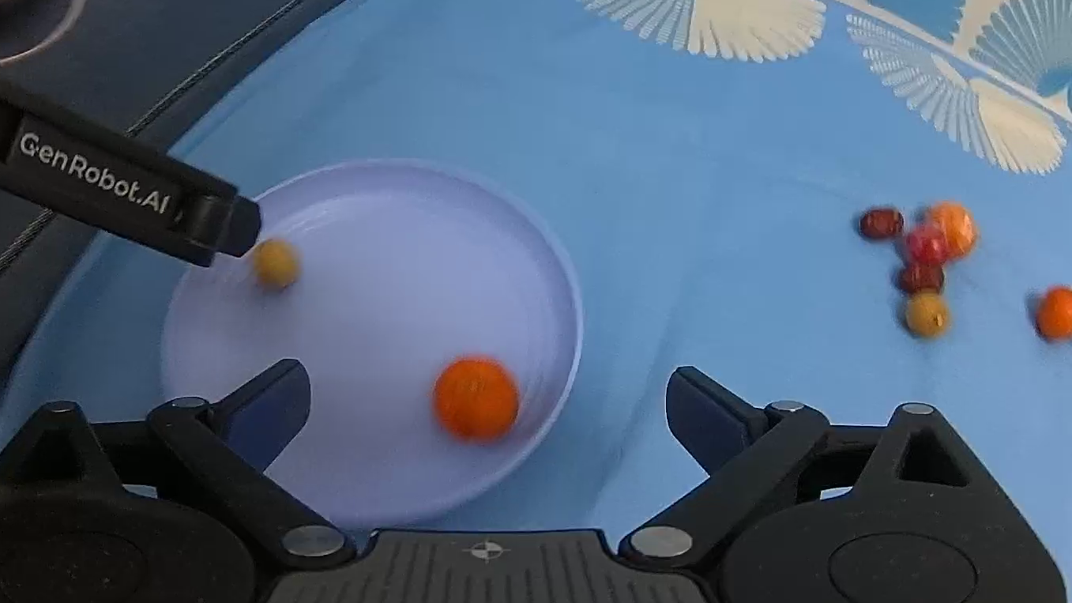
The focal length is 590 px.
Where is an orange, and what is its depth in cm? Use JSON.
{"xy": [478, 397], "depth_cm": 23.5}
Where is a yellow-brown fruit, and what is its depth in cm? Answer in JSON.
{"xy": [274, 261], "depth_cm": 28.6}
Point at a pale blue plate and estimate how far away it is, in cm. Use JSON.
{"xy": [413, 206], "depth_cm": 32.5}
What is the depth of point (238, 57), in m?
0.400
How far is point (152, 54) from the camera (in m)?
0.327
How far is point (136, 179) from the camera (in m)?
0.117
